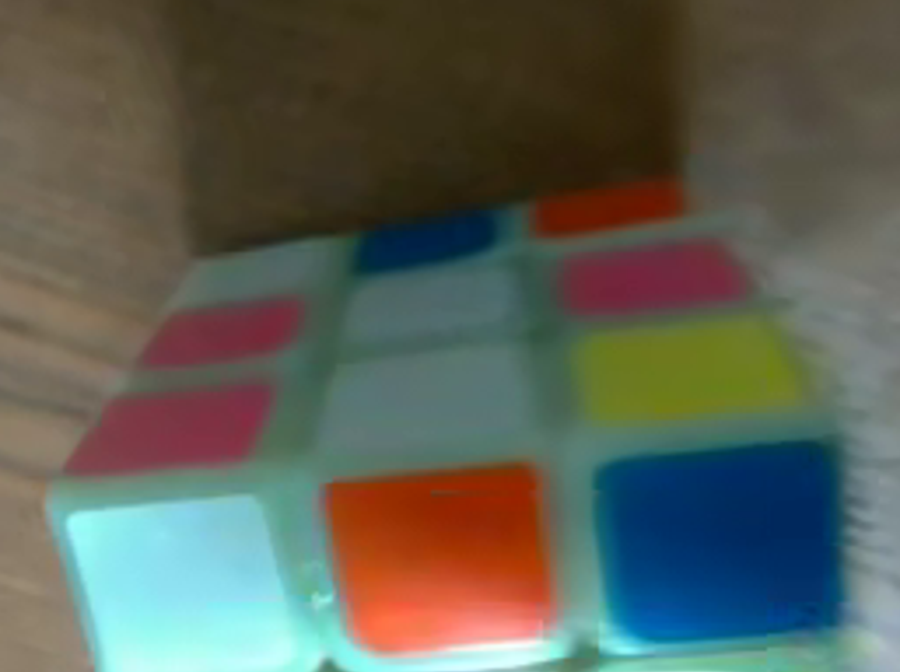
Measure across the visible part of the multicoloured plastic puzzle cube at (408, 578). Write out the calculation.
True size ~ 5.4 cm
Opposite edges: (76, 583), (843, 572)
Size in the image = sqrt((843 - 76)**2 + (583 - 572)**2) = 767 px
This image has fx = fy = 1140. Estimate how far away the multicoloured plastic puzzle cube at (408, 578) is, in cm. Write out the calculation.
Depth = focal length * true size / size in the image = 1140 * 5.4 / 767 = 8.0 cm
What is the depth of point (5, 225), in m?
0.137
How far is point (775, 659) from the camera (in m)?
0.079
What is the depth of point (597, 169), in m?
0.125
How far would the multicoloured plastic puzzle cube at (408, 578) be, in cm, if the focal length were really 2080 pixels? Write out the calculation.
Depth = focal length * true size / size in the image = 2080 * 5.4 / 767 = 14.6 cm
